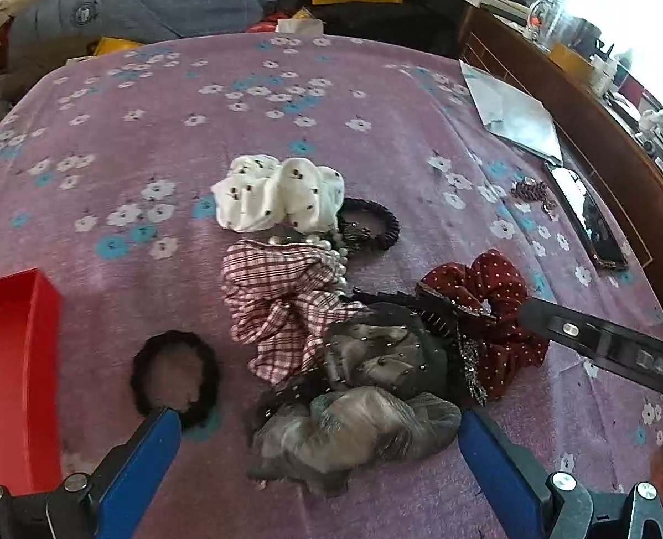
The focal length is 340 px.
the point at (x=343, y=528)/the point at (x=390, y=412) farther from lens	point at (x=343, y=528)
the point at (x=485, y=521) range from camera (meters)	0.147
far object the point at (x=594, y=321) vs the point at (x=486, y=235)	point at (x=486, y=235)
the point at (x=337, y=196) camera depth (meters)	0.230
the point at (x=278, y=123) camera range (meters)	0.309
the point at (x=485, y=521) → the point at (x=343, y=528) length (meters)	0.089
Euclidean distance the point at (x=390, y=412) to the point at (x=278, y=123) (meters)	0.289
